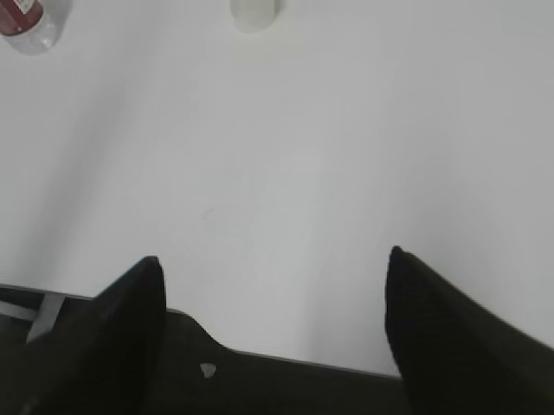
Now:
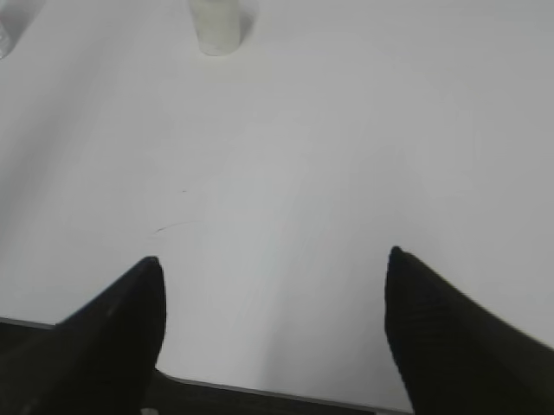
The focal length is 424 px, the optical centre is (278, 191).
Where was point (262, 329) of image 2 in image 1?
[304, 305]
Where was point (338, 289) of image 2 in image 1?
[374, 267]
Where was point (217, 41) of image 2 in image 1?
[252, 19]
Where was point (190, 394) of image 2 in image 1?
[242, 362]
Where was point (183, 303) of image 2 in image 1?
[231, 280]
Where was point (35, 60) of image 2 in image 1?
[81, 48]
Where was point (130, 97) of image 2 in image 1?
[171, 81]
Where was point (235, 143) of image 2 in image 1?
[273, 124]
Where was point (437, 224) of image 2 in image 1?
[474, 202]
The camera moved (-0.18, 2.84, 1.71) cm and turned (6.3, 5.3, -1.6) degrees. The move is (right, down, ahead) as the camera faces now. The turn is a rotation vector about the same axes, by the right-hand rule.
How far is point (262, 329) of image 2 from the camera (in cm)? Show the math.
Same point in image 1: (304, 305)
Lens distortion: small
Corrected for the turn = (304, 305) rotated by (-6.3, -5.3, 1.6) degrees = (261, 357)
Parallax in y = 357 - 329 = 28 px
Pixels from centre = 357 - 191 = 166 px
Depth = (focal length × move down - pixels from centre × move ahead) / parallax = (424 × 2.84 - 166 × 1.71) / 28 = (1204.16 - 283.86) / 28 = 920.3 / 28 = 32.9 cm
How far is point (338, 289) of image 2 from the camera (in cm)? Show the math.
Same point in image 1: (374, 267)
Lens distortion: small
Corrected for the turn = (374, 267) rotated by (-6.3, -5.3, 1.6) degrees = (333, 317)
Parallax in y = 317 - 289 = 28 px
Pixels from centre = 317 - 191 = 126 px
Depth = (focal length × move down - pixels from centre × move ahead) / parallax = (424 × 2.84 - 126 × 1.71) / 28 = (1204.16 - 215.46) / 28 = 988.7 / 28 = 35.3 cm
